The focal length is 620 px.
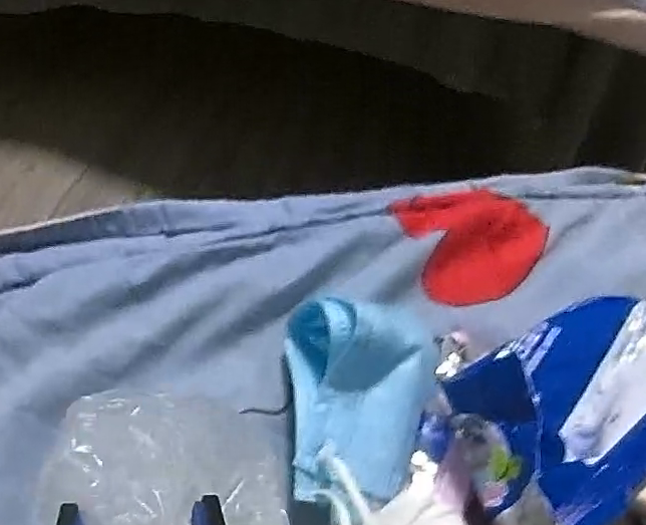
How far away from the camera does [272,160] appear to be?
0.67 meters

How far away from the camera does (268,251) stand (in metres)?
0.26

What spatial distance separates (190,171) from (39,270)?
427 millimetres

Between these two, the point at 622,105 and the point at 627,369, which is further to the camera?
the point at 622,105

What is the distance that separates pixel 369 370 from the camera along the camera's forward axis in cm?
20.3

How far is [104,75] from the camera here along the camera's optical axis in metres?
0.73

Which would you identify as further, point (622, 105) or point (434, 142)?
point (434, 142)

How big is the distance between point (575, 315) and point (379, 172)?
0.49 metres

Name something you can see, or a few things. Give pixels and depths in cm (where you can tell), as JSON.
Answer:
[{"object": "blue cartoon-print cloth", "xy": [103, 320], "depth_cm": 21.8}, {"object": "crumpled clear plastic bag", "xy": [133, 426]}, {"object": "blue wipes packet", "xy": [595, 401], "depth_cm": 19.8}, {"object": "light blue mask", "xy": [354, 360], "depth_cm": 20.1}]

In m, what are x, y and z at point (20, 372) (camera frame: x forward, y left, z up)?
(0.195, 0.105, -0.037)

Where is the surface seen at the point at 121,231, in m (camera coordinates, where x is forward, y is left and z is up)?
(0.249, 0.083, 0.014)

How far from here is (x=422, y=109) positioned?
0.80m

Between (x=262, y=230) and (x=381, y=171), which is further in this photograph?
(x=381, y=171)

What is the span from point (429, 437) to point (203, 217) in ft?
0.43

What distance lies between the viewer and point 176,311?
0.23 meters

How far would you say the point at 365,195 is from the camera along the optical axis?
0.969ft

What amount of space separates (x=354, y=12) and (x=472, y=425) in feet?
1.44

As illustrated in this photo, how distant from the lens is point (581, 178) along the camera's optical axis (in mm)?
357
